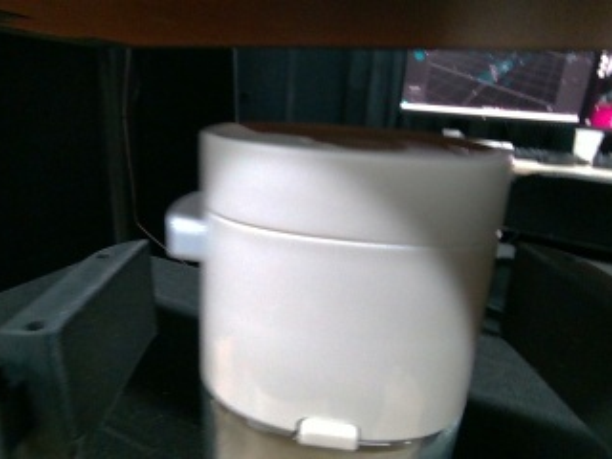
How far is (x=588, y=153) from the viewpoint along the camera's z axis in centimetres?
133.0

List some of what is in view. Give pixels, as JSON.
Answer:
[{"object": "flip lid", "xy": [347, 287]}]

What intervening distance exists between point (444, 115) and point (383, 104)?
0.28 meters

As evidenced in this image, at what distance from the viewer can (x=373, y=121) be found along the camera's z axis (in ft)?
5.80

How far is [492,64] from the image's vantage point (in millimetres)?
1460

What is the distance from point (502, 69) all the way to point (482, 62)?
0.228 ft

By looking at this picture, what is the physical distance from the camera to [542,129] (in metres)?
1.47

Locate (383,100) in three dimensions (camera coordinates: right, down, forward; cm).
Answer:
(32.0, -53.6, 173.4)

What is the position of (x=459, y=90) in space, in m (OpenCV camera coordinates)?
(0.555, -0.502, 1.517)

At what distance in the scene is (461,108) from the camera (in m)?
1.53

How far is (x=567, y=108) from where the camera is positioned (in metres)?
1.42

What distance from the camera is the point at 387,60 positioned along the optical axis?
5.550 ft

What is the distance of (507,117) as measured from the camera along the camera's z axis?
1.48m
